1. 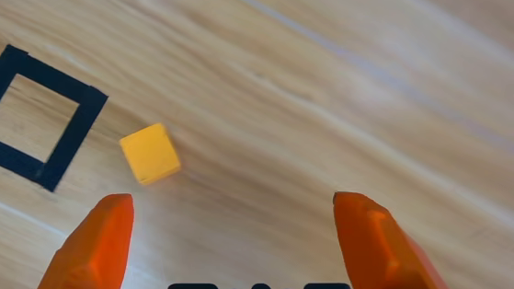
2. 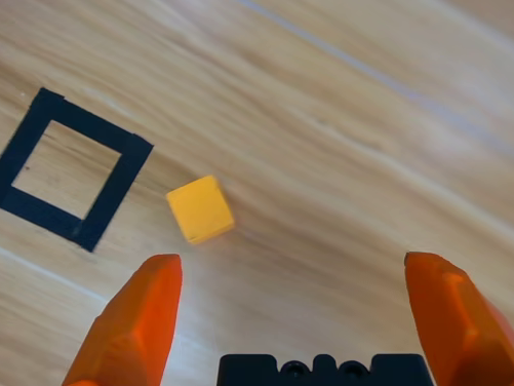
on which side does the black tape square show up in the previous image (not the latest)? Left.
